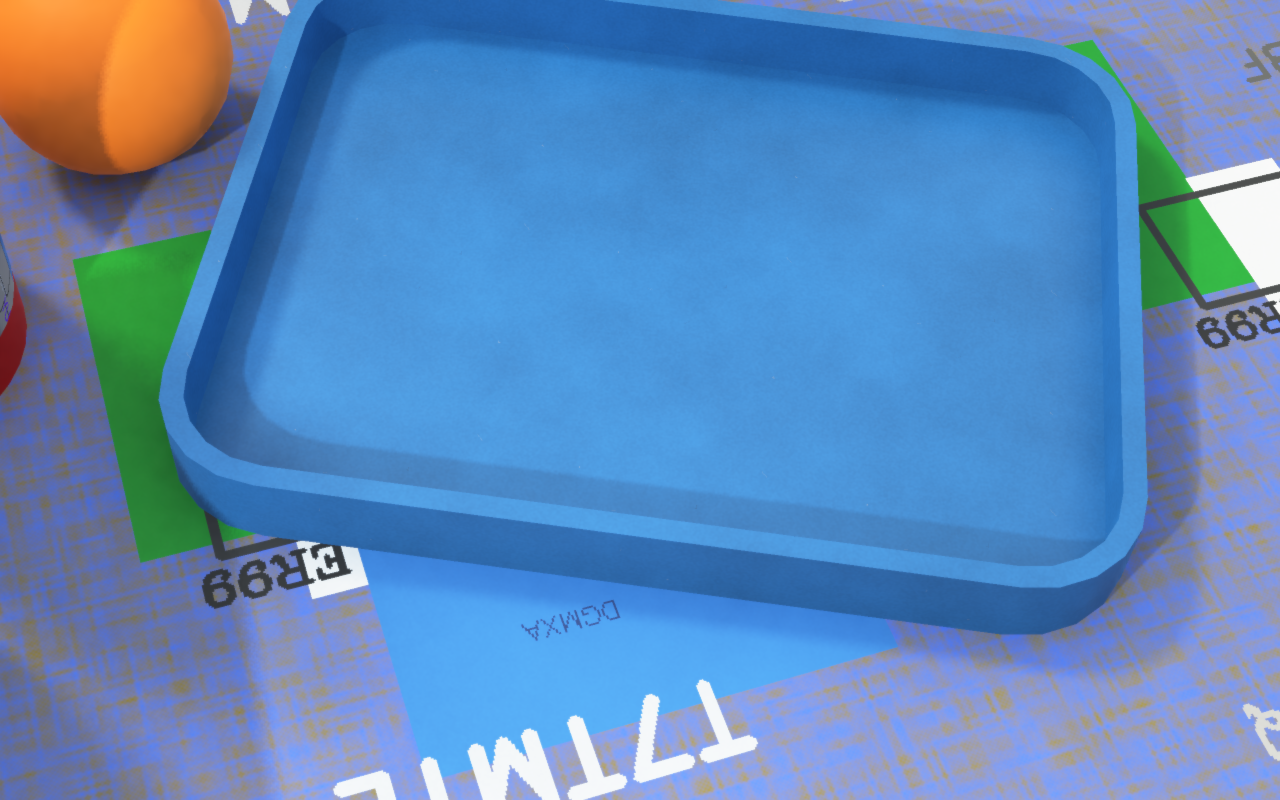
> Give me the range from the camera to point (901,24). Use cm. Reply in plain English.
About 51.9cm from the camera.
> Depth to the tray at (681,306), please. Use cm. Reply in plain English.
Roughly 47.9cm from the viewpoint.
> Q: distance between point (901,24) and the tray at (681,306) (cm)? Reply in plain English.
Straight line: 10.4cm.
